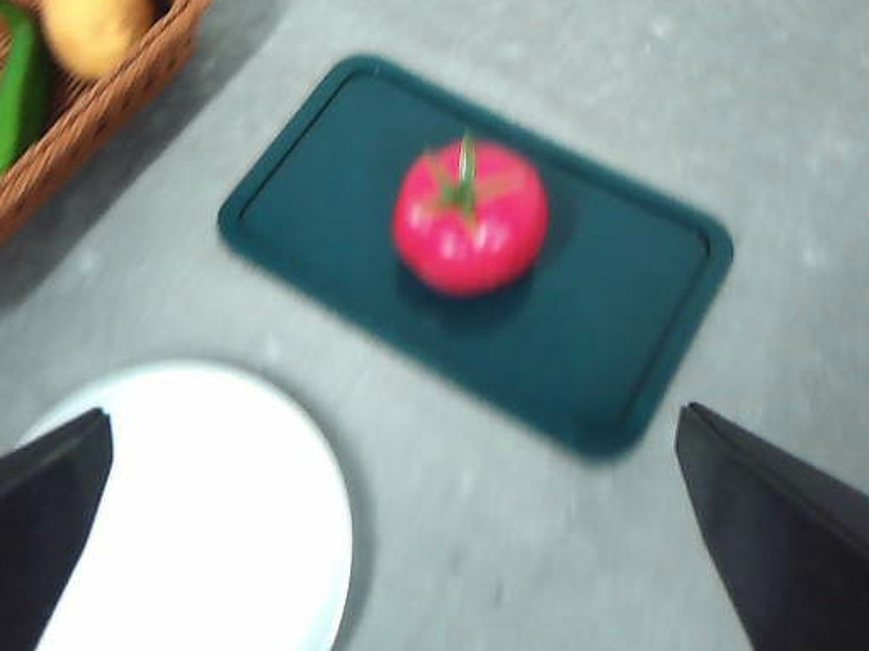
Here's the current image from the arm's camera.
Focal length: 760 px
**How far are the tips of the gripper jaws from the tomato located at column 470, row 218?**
Close to 25.8 centimeters.

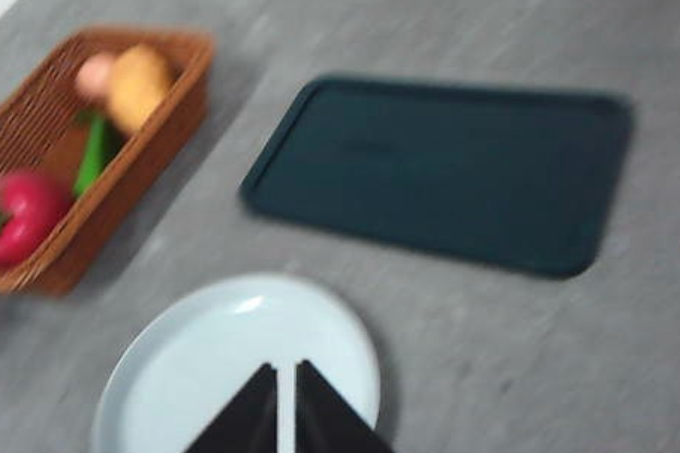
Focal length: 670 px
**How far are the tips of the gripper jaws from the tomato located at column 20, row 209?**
Close to 44.8 centimeters.

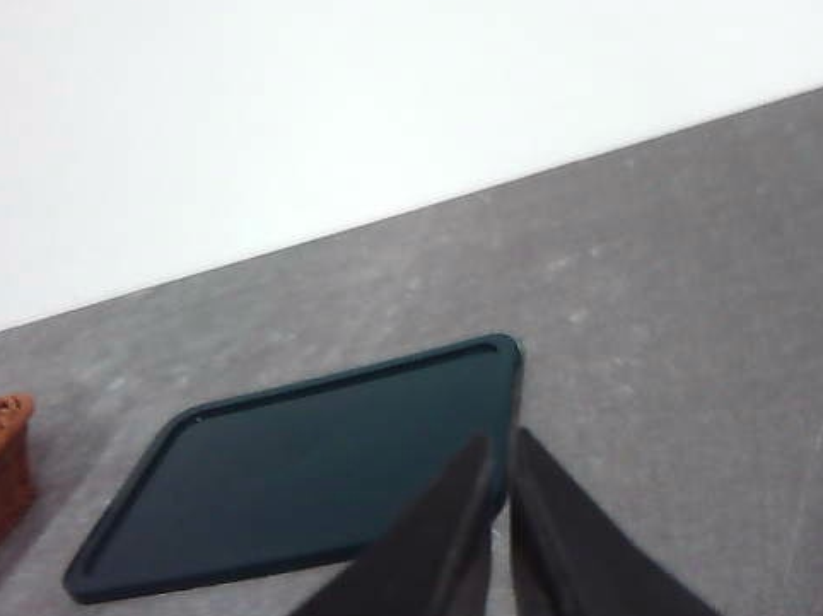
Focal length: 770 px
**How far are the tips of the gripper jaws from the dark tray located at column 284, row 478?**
Close to 36.7 centimeters.

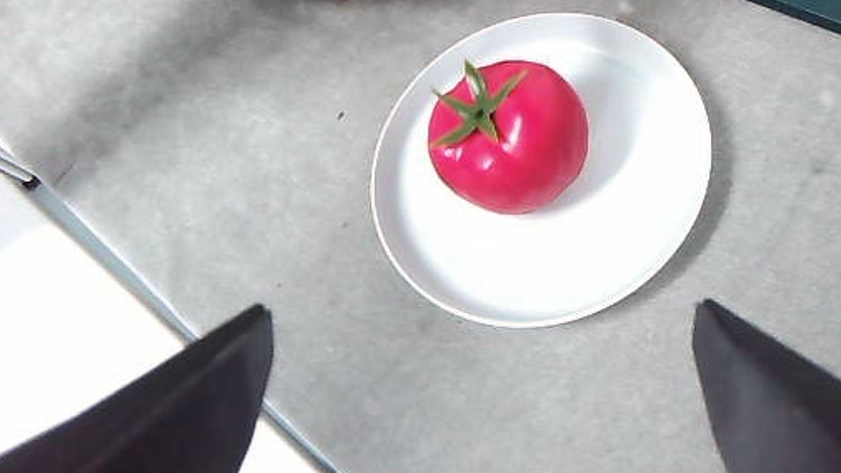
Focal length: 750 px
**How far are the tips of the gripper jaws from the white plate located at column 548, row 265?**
Close to 26.3 centimeters.

